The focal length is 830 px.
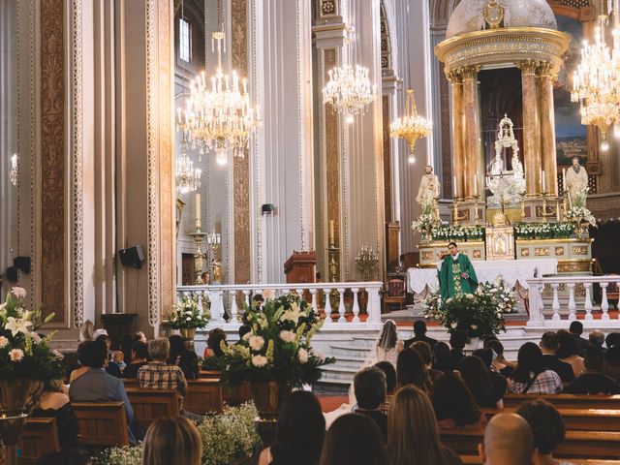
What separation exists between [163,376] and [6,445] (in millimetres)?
1964

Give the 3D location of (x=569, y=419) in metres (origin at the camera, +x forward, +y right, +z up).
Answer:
(5.50, 1.72, -1.24)

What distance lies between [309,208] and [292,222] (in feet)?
2.28

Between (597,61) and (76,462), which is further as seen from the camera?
(597,61)

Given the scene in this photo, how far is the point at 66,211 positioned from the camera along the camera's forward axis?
448 inches

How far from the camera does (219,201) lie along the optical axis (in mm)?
17656

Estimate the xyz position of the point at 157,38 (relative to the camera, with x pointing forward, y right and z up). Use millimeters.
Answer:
(12711, -2335, 2973)

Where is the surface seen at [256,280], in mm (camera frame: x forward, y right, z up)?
(17172, -1112, -991)

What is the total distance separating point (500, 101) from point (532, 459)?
32541 mm

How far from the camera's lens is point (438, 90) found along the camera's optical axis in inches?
1303

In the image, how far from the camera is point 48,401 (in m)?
5.95

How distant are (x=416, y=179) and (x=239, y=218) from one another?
13.7 meters

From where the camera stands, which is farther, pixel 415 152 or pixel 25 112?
pixel 415 152

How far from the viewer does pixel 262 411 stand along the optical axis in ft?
17.6

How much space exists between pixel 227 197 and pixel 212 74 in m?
2.73

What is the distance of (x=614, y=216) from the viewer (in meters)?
30.0

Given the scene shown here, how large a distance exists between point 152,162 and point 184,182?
37.0 ft

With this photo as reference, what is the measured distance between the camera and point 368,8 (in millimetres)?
25891

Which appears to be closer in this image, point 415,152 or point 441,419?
point 441,419

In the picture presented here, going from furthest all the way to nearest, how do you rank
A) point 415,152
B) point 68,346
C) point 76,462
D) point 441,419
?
point 415,152, point 68,346, point 441,419, point 76,462

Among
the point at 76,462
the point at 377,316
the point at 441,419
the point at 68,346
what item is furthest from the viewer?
the point at 377,316

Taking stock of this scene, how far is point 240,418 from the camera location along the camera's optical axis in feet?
26.3

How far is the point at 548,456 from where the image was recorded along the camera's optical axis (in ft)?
12.1
